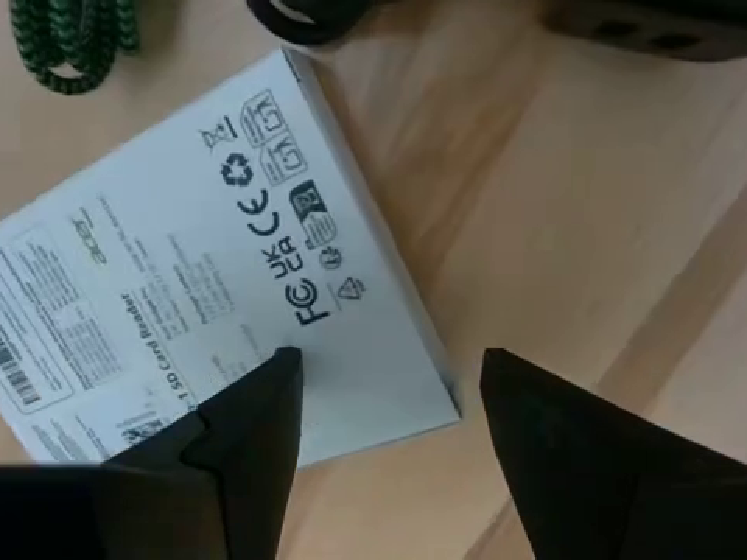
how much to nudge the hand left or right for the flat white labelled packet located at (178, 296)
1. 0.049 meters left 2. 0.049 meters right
1. 0.049 meters left
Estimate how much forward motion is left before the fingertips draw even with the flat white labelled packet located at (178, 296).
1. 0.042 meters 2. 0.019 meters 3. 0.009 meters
3. 0.009 meters
